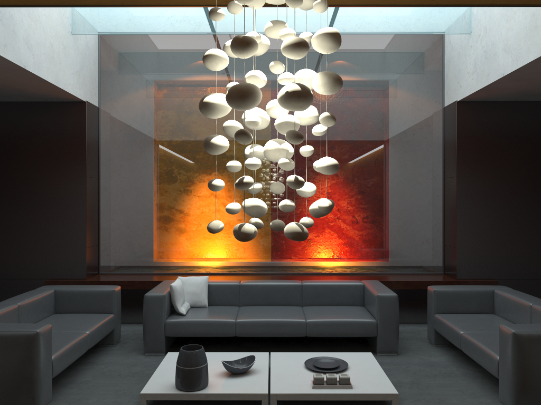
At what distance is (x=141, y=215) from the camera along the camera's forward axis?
267 inches

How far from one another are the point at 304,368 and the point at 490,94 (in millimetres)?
4135

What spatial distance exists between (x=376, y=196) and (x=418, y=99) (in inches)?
60.3

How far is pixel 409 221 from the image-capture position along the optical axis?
677cm

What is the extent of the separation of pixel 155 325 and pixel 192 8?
384 cm

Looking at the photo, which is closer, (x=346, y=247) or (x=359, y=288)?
(x=359, y=288)

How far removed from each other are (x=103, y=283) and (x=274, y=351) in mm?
2552

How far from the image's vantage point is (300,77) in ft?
7.94

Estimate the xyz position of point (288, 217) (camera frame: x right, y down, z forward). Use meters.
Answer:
(0.26, 0.21, 6.77)

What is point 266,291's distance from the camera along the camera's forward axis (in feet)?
18.6

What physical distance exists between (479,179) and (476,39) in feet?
5.90

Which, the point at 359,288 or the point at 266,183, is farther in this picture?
the point at 266,183

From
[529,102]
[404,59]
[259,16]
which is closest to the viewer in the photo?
[259,16]

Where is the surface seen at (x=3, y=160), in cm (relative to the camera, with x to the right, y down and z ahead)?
(-359, -56, 630)

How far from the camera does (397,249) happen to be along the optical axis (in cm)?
677

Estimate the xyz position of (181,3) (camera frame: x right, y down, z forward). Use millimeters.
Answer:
(-607, -1360, 3195)

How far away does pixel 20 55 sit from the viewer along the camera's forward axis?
468 cm

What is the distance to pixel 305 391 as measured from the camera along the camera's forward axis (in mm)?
3685

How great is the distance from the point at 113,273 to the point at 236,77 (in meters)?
3.35

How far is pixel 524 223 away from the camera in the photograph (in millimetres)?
6283

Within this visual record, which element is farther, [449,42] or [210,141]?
[449,42]

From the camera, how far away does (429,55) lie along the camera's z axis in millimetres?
6766

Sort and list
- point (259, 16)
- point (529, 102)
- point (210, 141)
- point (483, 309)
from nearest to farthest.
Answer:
point (210, 141) < point (483, 309) < point (259, 16) < point (529, 102)
